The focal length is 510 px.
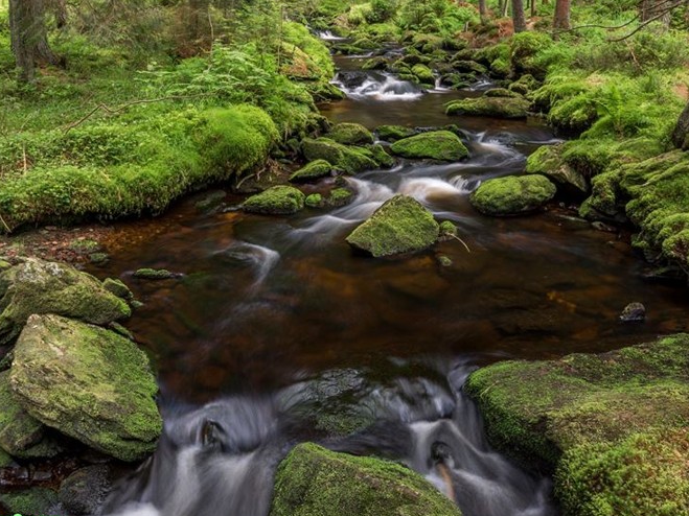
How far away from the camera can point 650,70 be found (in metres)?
11.9

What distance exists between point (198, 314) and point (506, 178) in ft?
19.9

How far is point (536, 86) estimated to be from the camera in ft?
52.9

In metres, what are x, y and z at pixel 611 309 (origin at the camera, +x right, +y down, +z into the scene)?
(3.13, 0.60, 6.15)

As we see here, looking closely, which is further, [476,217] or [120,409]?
[476,217]

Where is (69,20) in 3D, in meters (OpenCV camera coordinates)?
(-6.96, -6.01, 12.44)

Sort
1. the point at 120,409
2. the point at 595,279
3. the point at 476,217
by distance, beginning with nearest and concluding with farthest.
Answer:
the point at 120,409 → the point at 595,279 → the point at 476,217

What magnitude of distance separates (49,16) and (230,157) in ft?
20.9

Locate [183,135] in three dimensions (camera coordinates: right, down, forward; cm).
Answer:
(-290, -221, 898)

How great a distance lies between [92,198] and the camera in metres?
7.54

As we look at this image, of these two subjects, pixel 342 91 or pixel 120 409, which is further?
pixel 342 91

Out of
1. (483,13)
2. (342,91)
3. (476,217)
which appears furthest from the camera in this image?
(483,13)

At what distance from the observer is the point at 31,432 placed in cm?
397

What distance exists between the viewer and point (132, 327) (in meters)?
5.78

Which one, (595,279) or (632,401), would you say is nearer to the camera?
(632,401)

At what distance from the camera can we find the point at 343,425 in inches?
184

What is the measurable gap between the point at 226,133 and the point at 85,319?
496cm

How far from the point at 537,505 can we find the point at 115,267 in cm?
573

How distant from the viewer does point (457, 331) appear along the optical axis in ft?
19.5

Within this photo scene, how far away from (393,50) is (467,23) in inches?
204

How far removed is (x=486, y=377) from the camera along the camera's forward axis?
483 cm

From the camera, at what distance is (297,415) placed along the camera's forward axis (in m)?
4.86

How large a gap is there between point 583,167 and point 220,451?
8.02 metres
